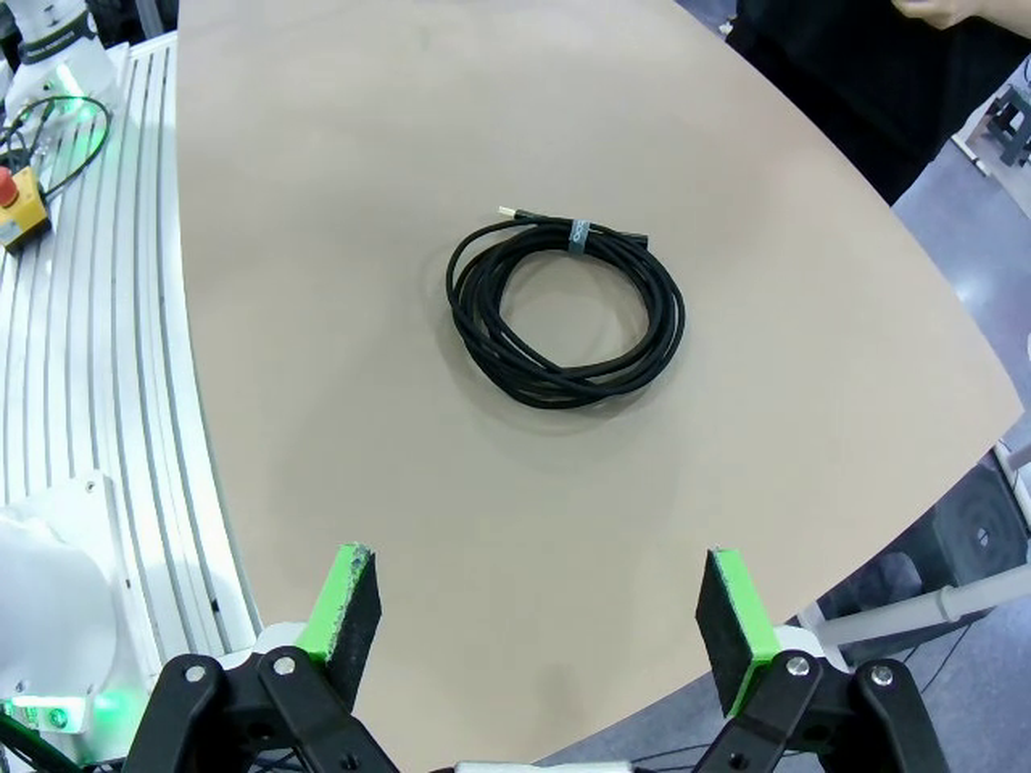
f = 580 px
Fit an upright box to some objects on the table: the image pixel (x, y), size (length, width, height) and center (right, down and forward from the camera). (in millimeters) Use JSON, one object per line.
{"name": "coiled black cable", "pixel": [476, 295], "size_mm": [146, 134, 23], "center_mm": [28, -49, 352]}

